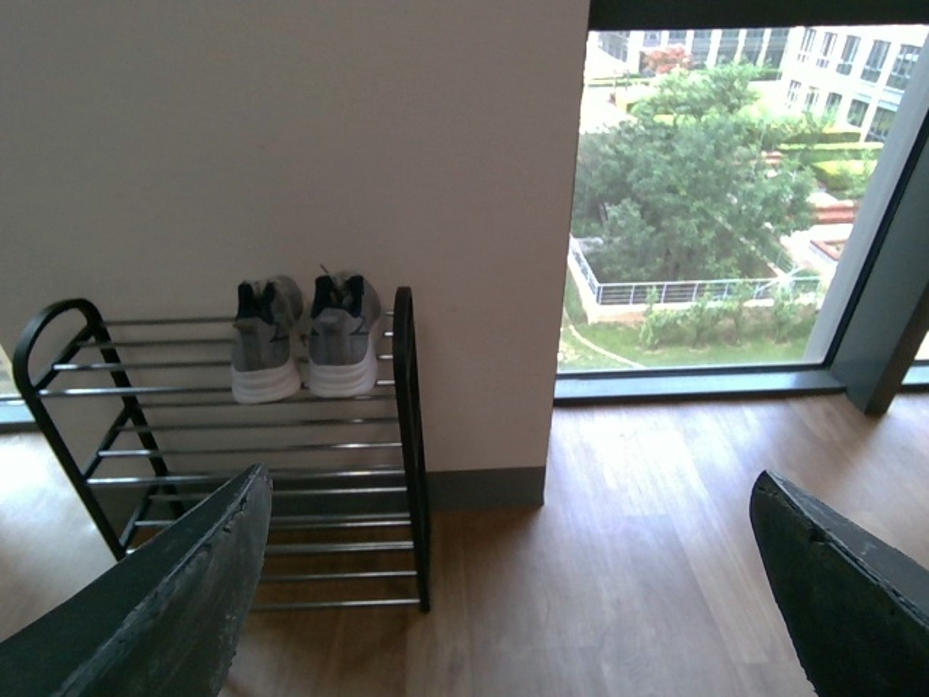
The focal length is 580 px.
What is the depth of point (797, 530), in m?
0.086
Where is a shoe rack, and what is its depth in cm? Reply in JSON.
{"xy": [140, 420], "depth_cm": 84.7}
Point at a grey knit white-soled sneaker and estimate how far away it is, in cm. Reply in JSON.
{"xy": [266, 376], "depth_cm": 67.2}
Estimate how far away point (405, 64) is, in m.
0.595
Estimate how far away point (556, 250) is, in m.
0.734
